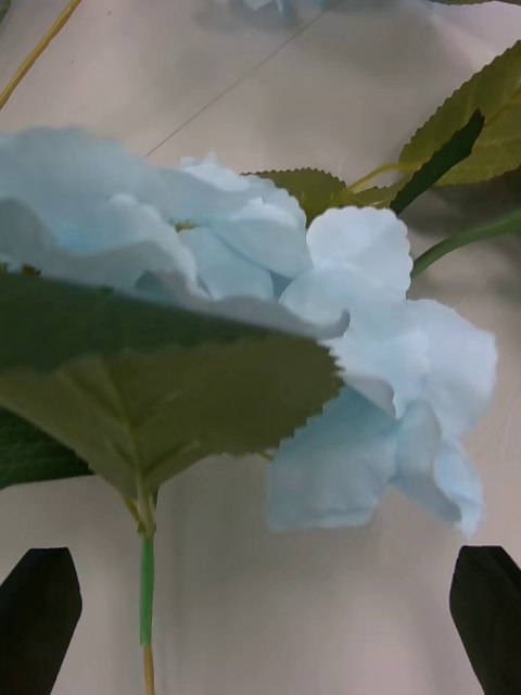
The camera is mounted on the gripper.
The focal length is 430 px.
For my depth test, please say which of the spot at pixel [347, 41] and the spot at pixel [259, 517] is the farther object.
The spot at pixel [347, 41] is the more distant one.
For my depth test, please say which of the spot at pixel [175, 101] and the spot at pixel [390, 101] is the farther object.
The spot at pixel [175, 101] is the more distant one.
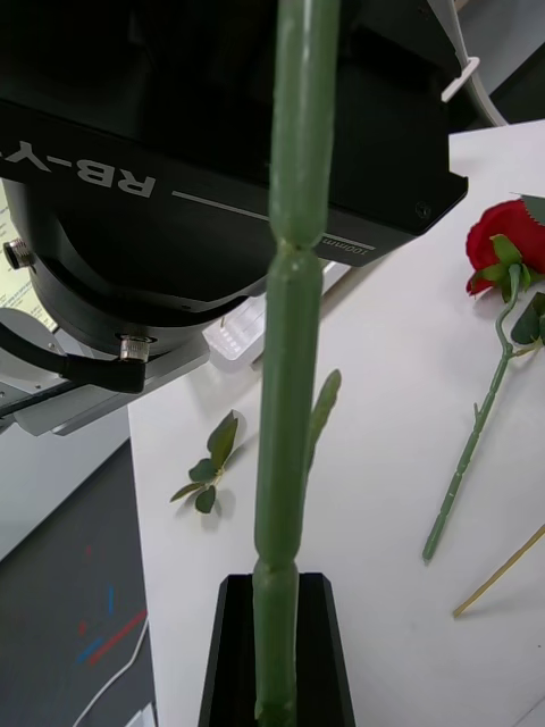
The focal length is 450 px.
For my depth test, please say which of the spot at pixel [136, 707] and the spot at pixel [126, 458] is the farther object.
The spot at pixel [126, 458] is the more distant one.
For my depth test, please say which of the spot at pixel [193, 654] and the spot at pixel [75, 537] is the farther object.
The spot at pixel [75, 537] is the more distant one.
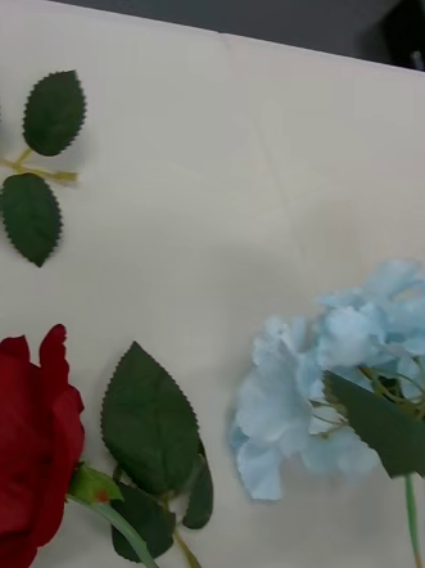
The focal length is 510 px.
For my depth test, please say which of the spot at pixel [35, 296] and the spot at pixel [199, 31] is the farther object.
The spot at pixel [199, 31] is the more distant one.
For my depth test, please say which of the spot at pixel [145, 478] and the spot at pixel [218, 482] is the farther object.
The spot at pixel [218, 482] is the more distant one.
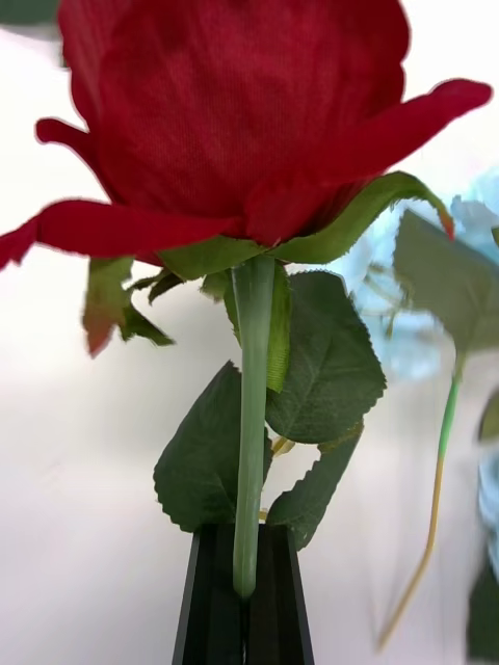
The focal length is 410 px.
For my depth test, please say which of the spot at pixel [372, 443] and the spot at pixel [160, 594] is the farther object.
The spot at pixel [372, 443] is the more distant one.
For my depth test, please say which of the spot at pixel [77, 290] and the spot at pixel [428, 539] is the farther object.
The spot at pixel [428, 539] is the more distant one.
